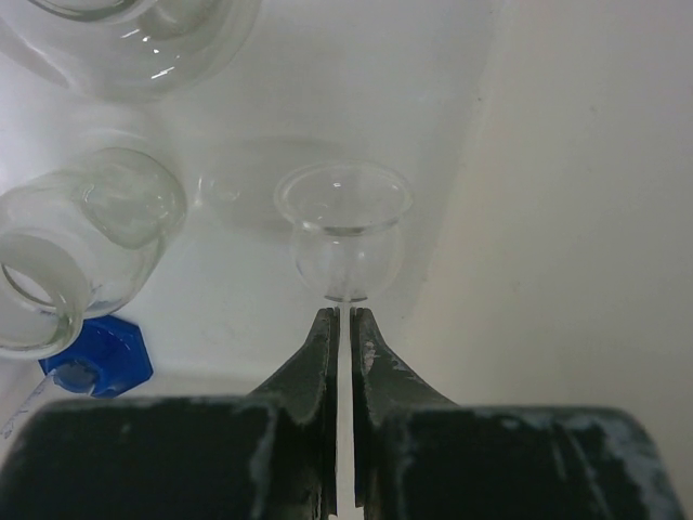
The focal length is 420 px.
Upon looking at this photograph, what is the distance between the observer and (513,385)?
0.775 ft

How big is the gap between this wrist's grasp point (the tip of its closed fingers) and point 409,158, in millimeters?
69

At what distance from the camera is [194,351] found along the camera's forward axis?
21.4cm

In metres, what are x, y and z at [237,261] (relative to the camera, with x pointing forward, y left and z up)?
(0.191, 0.052, -0.001)

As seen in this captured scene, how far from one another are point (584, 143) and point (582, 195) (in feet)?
0.076

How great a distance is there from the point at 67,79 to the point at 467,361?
0.218m

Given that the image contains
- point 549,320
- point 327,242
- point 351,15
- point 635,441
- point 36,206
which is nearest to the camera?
point 635,441

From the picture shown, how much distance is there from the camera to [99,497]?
0.029 meters

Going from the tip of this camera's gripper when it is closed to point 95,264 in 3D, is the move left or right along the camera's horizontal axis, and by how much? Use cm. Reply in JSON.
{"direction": "left", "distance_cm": 7.0}

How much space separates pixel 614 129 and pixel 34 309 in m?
0.209

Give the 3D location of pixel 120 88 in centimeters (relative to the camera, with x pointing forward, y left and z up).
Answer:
(15.5, 8.6, 6.3)

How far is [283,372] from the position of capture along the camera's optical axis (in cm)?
8.9

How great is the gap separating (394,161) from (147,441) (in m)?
0.154

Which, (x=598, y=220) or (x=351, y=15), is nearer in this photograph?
(x=351, y=15)

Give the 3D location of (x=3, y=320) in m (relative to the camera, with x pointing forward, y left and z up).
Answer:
(0.105, 0.088, -0.015)

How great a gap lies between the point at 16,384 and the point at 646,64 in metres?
0.327

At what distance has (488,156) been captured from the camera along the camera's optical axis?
0.570 ft

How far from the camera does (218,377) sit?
0.734 ft

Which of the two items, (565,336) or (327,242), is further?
(565,336)

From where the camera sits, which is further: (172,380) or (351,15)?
(172,380)

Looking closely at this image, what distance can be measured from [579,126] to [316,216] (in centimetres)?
11.3

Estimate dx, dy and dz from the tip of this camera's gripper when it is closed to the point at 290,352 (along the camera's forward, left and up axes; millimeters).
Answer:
(69, 30, -29)

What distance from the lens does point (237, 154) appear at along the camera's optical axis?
0.169 m

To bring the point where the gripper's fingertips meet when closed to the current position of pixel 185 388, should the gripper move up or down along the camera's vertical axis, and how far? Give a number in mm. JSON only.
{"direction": "down", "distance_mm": 50}

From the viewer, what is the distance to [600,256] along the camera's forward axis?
199 millimetres

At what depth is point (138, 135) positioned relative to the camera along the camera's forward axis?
16.4 cm

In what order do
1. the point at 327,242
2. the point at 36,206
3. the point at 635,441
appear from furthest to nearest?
1. the point at 327,242
2. the point at 36,206
3. the point at 635,441
